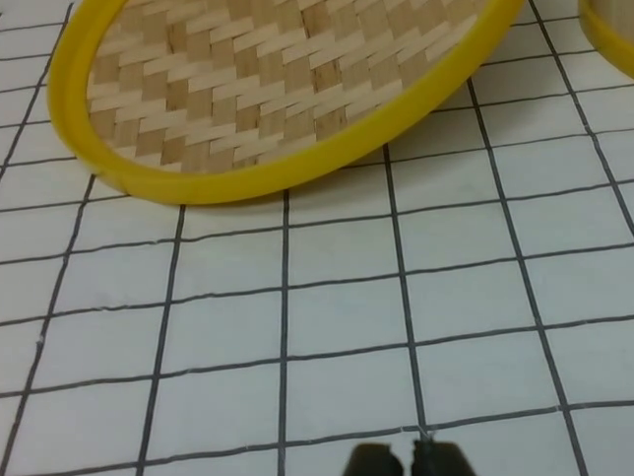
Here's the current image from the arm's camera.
Identify the one closer to the camera: the point at (28, 371) or the point at (385, 47). Answer: The point at (28, 371).
Q: distance between the point at (133, 204) and the point at (385, 47), in cm? Answer: 14.1 centimetres.
The point at (338, 279) — depth, in cm? Answer: 35.5 centimetres.
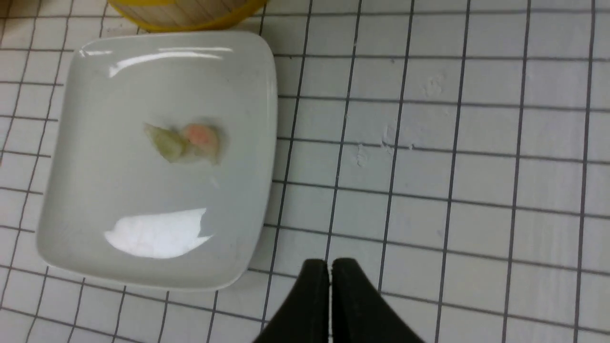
Identify the one closer to the camera: the point at (269, 247) or the point at (47, 173). Answer: The point at (269, 247).
Q: distance between the point at (51, 227) and the point at (157, 211), in cm? Answer: 11.3 centimetres.
The point at (374, 125) — depth, in cm? Answer: 37.5 centimetres.
